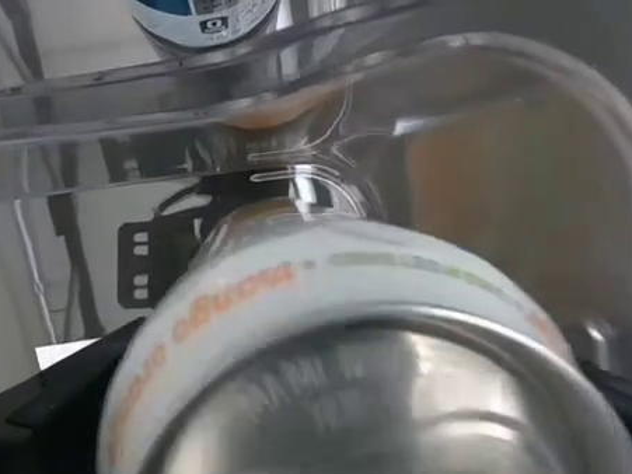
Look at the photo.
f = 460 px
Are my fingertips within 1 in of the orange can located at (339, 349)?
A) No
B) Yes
A
